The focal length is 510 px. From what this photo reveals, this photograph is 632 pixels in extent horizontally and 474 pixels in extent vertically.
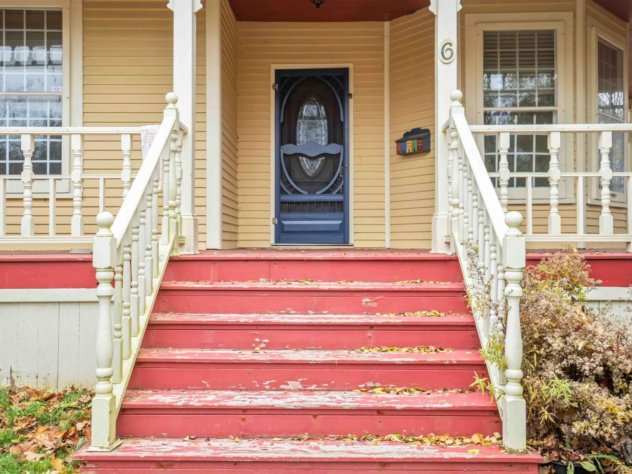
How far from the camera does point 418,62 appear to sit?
5400 millimetres

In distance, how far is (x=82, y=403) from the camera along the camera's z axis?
3198 mm

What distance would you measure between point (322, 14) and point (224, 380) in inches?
168

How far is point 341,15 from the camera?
5523mm

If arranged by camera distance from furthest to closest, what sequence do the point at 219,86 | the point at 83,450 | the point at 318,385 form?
the point at 219,86 > the point at 318,385 > the point at 83,450

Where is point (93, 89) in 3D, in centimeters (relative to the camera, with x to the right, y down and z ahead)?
(-222, -148, 509)

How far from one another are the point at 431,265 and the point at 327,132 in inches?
111

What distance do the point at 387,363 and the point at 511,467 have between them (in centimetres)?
74

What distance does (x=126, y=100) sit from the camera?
16.8ft

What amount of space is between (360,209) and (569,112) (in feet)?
7.71

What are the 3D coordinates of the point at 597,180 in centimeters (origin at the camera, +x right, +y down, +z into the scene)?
(290, -58, 532)

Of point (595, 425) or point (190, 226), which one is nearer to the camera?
point (595, 425)

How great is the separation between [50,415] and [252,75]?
400 cm

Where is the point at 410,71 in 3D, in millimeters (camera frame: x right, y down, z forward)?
(1008, -1758, 5469)

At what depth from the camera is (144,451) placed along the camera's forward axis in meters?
2.27

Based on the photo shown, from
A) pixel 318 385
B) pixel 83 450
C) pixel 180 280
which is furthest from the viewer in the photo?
pixel 180 280

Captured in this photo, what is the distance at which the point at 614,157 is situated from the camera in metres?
5.85

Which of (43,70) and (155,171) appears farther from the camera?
(43,70)

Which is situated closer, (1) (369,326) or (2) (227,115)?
(1) (369,326)

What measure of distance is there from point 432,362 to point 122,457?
5.10 ft

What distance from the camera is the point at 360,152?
5702mm

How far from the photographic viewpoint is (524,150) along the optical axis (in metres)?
5.28

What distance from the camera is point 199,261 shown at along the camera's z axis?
3386 mm
